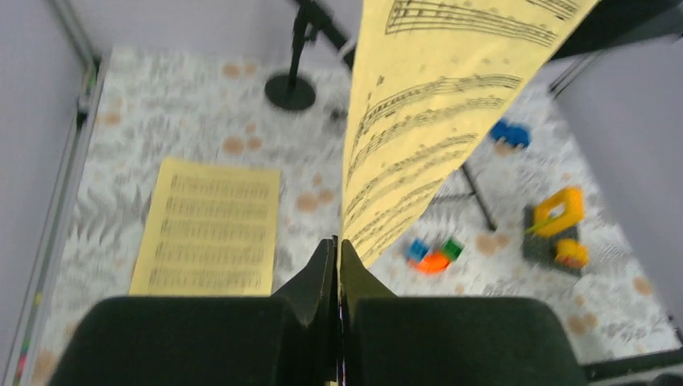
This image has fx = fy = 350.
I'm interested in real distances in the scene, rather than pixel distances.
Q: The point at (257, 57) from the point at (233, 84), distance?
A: 3.8 inches
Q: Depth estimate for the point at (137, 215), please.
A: 22.4 inches
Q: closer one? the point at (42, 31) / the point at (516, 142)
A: the point at (42, 31)
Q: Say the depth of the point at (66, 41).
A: 25.1 inches
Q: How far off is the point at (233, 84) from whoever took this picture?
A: 29.1 inches
